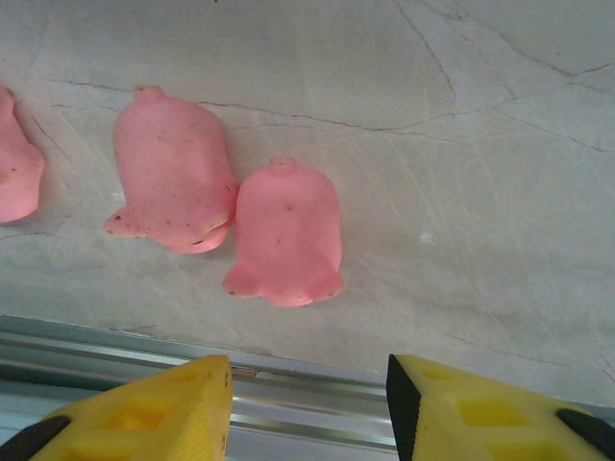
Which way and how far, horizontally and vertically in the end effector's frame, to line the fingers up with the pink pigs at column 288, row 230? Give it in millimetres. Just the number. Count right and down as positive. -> -5, -27
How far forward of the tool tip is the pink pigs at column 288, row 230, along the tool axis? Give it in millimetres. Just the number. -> 24
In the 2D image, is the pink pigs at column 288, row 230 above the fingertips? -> yes
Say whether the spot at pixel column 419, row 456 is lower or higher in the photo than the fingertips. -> lower
